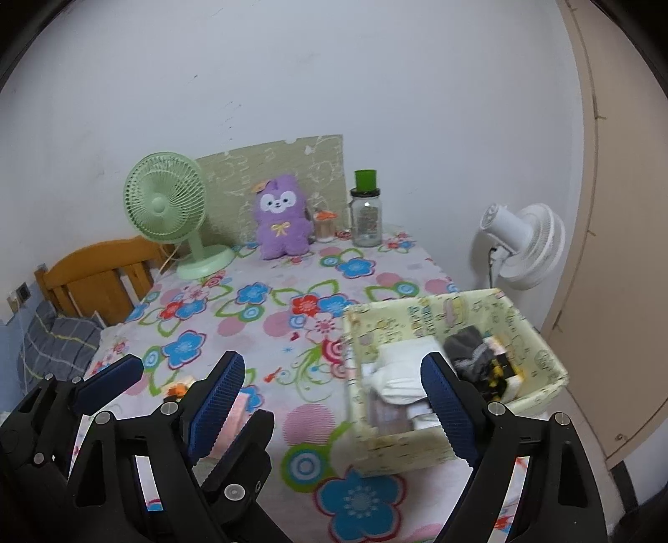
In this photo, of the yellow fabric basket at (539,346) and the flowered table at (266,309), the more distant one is the flowered table.
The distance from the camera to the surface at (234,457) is 7.2 centimetres.
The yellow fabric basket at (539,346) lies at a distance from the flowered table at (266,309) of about 41.3 centimetres.
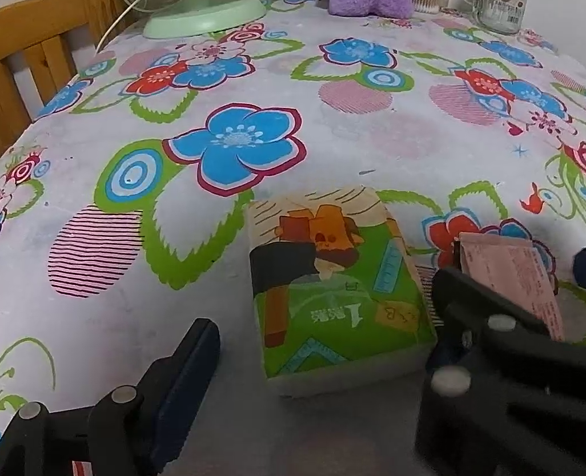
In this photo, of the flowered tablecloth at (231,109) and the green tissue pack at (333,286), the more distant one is the flowered tablecloth.
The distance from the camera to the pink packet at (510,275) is 12.4 centimetres.
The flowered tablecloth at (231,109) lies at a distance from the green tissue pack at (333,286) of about 16.8 centimetres.
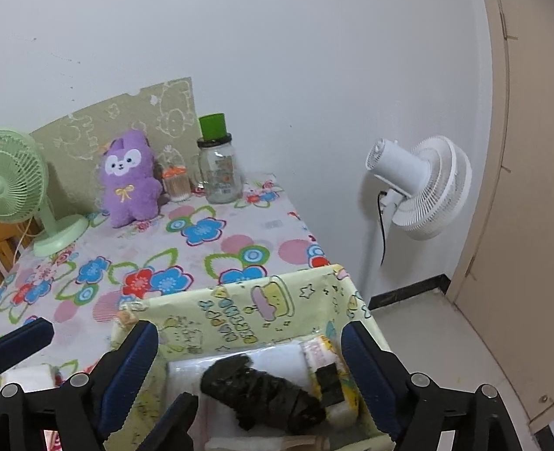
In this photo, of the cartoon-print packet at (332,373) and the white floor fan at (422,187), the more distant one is the white floor fan.
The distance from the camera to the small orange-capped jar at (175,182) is 58.1 centimetres.
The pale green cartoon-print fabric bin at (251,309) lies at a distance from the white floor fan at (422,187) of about 57.3 centimetres.
